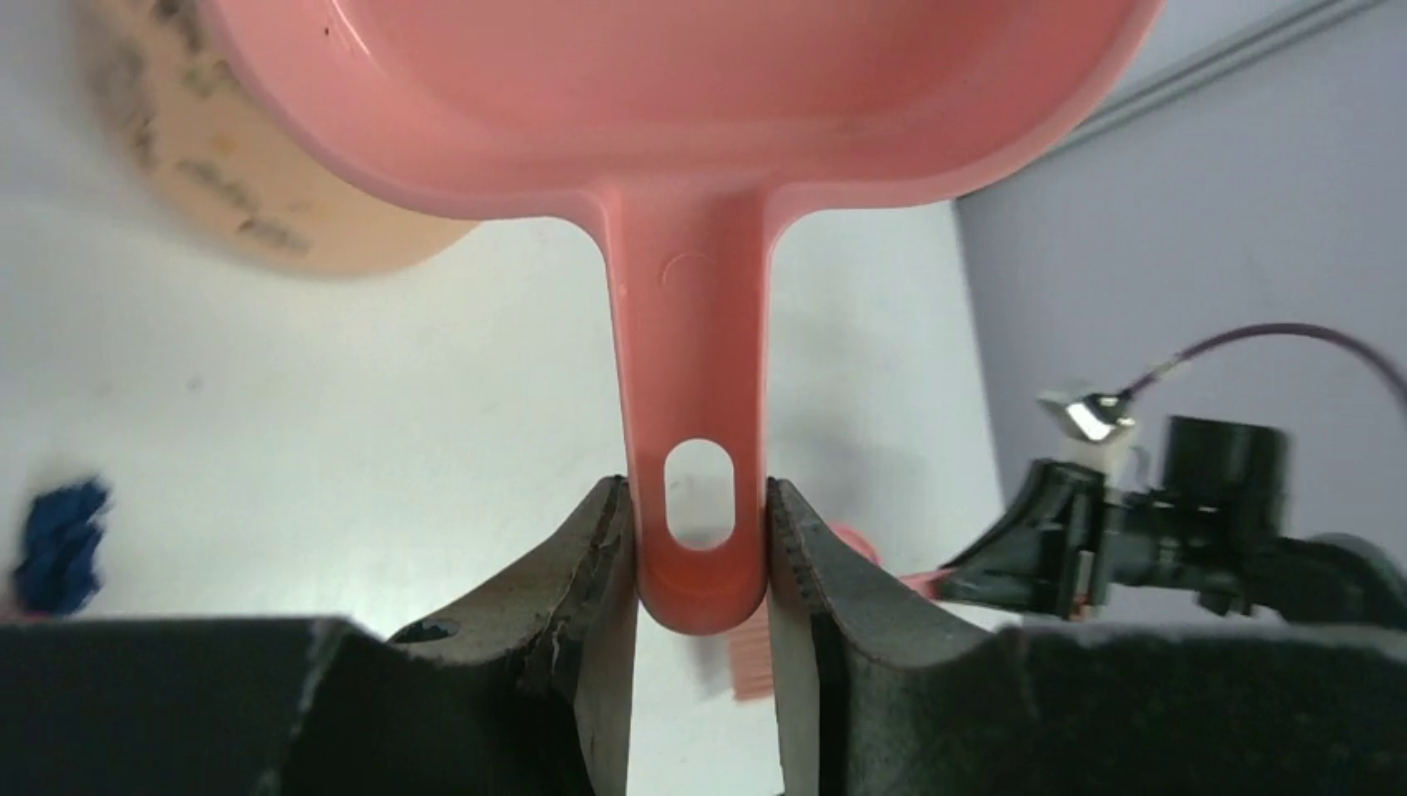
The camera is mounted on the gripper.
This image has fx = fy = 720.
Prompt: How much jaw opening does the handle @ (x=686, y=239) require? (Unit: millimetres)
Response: About 24 millimetres across.

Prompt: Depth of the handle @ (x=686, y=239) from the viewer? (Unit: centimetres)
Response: It's about 11.2 centimetres away.

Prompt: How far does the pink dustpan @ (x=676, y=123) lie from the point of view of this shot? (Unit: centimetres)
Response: I'd estimate 11.8 centimetres.

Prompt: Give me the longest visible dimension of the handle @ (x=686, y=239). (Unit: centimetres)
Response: Approximately 7.9 centimetres.

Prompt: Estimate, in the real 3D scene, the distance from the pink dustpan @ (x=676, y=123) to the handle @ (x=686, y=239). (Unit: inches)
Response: Around 0.8 inches.

